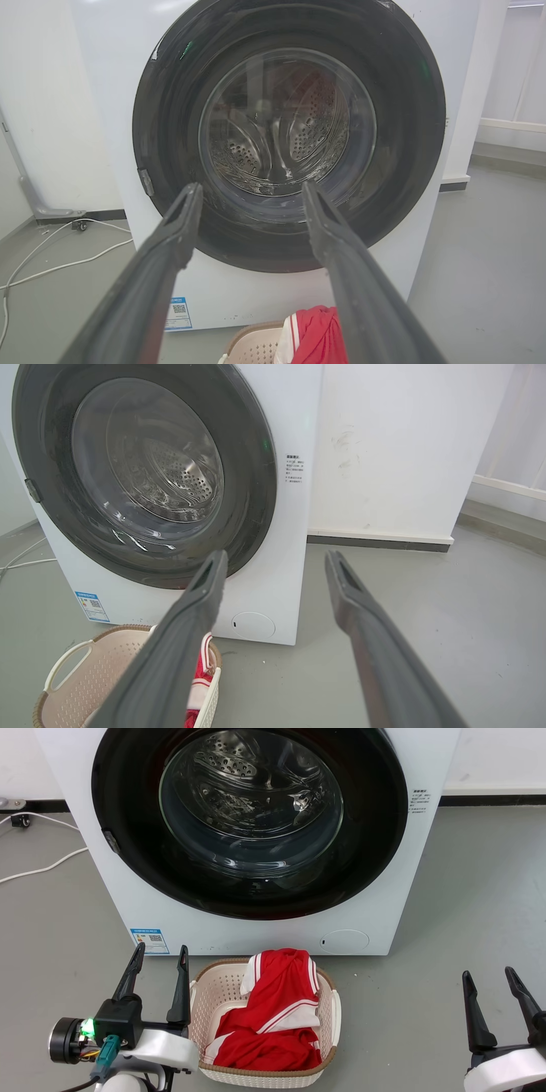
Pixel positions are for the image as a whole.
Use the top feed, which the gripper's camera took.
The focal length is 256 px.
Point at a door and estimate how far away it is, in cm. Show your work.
Location: (411, 124)
Edges: (132, 133), (443, 133)
Apparent size = 443 - 132 = 311 px
Physical size ≈ 48.6 cm
Distance = focal length × physical size / apparent size = 256 × 48.6 / 311 = 40.0 cm
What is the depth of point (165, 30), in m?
0.364
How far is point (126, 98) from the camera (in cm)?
39.2
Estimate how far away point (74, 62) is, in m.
0.866
